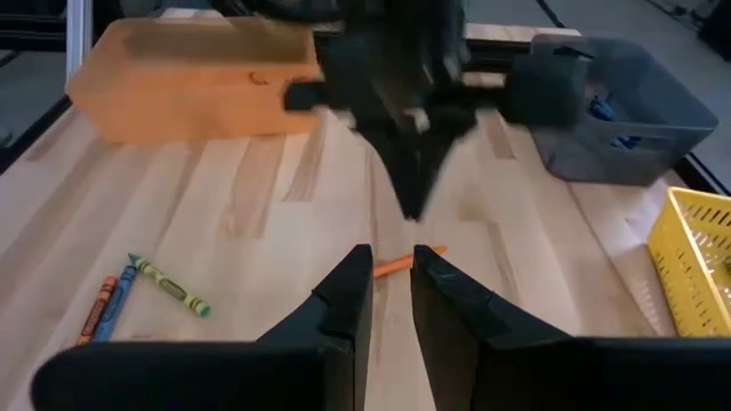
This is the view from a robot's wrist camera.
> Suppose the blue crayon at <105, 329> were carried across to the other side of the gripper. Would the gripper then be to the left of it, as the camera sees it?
yes
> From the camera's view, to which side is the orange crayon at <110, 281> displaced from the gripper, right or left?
left
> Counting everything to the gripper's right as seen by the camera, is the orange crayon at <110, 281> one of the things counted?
no
